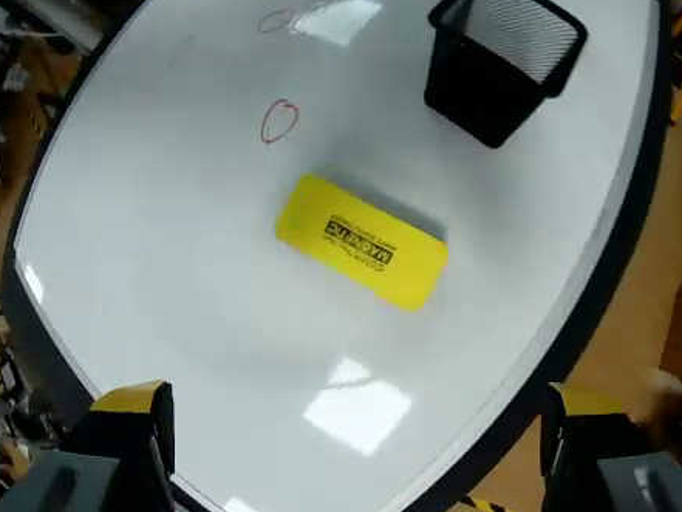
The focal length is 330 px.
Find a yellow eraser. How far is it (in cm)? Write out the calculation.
Location: (382, 252)
Endpoints: (288, 202), (435, 282)
Size in the image = sqrt((435 - 288)^2 + (282 - 202)^2) = 167 px
True size ≈ 10.7 cm
Depth = focal length * true size / size in the image = 330 * 10.7 / 167 = 21.1 cm
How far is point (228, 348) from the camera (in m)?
0.238
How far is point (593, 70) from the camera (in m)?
0.219
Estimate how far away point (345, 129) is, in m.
0.237
